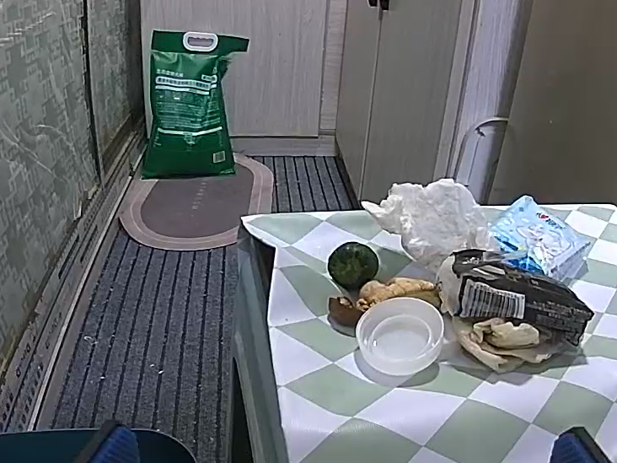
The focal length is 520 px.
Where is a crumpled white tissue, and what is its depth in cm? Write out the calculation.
Location: (433, 218)
Edge pixels: (402, 243), (474, 200)
Apparent size = sqrt((474 - 402)^2 + (243 - 200)^2) = 84 px
Actual size: about 5.0 cm
Distance = focal length * actual size / apparent size = 520 * 5.0 / 84 = 31.0 cm
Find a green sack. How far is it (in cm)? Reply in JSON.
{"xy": [189, 103], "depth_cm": 131.5}
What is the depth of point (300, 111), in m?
1.498
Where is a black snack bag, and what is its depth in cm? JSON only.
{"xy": [523, 298], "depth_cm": 23.2}
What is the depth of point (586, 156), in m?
0.460
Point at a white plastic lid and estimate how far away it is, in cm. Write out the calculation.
Location: (399, 338)
Edge pixels: (358, 349), (444, 327)
Apparent size = sqrt((444 - 358)^2 + (349 - 327)^2) = 89 px
Actual size: about 4.1 cm
Distance = focal length * actual size / apparent size = 520 * 4.1 / 89 = 24.0 cm
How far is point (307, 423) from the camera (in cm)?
19.3
